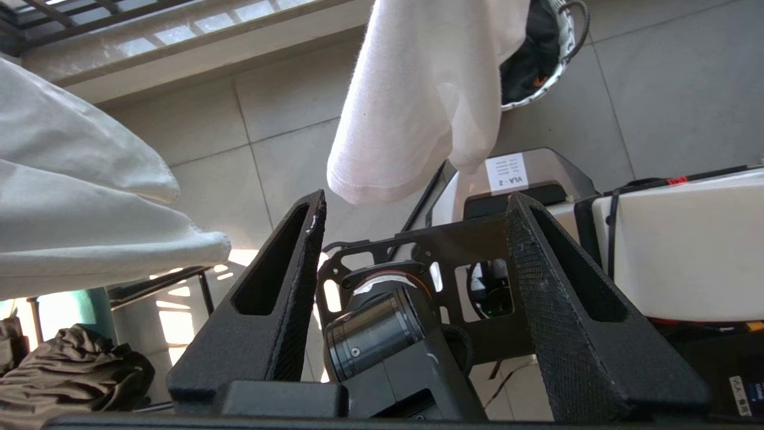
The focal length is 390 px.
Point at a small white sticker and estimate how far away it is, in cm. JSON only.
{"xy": [508, 177], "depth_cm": 103.4}
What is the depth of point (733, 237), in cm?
31.4
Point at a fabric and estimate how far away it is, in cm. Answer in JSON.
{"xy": [80, 377], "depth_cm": 69.4}
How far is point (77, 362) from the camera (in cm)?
70.9
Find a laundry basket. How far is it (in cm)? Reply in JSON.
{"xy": [571, 45], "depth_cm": 94.5}
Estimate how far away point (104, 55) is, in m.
1.121
